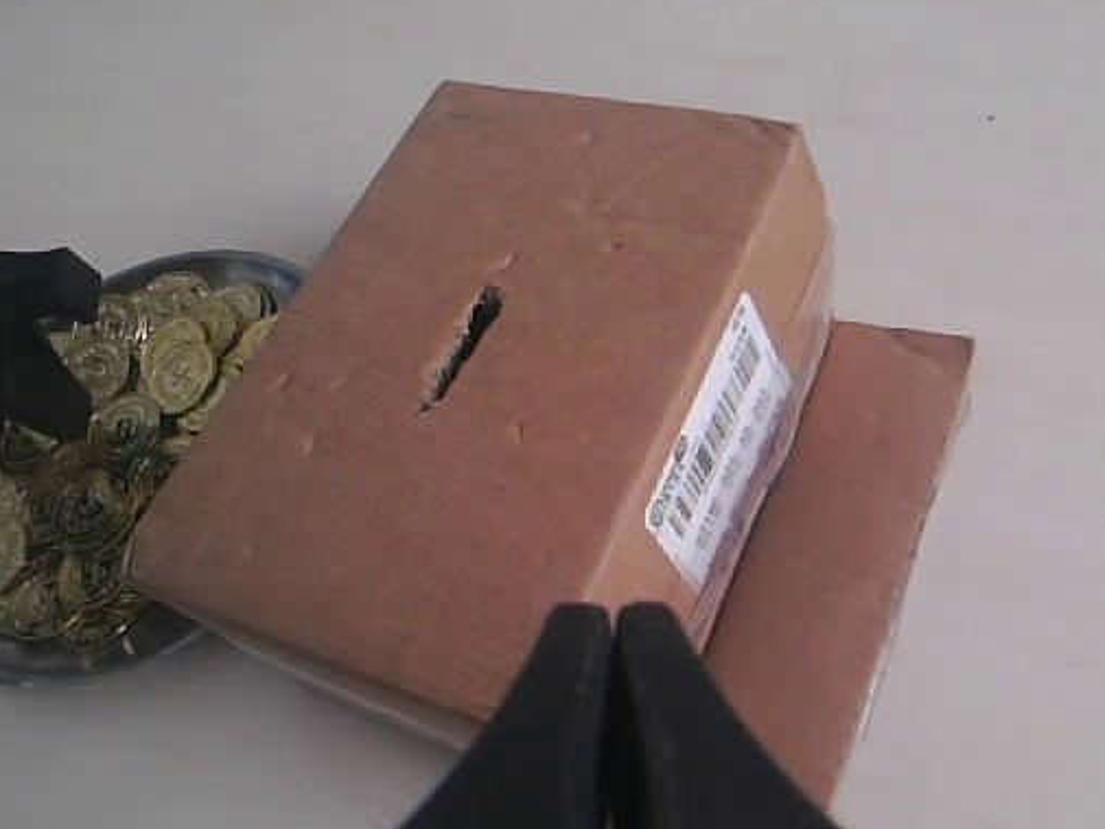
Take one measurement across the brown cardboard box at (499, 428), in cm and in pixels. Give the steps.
True size ≈ 19.4 cm
Edges: (364, 699), (659, 108)
Size in pixels = √((659 - 364)² + (699 - 108)²) = 661 px
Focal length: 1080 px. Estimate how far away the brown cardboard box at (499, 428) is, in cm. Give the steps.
Distance from the camera = focal length · true size / size in pixels = 1080 · 19.4 / 661 = 31.7 cm
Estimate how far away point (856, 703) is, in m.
0.327
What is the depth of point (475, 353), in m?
0.303
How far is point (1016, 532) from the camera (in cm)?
34.7
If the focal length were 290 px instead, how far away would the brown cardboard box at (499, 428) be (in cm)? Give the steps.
Distance from the camera = focal length · true size / size in pixels = 290 · 19.4 / 661 = 8.5 cm
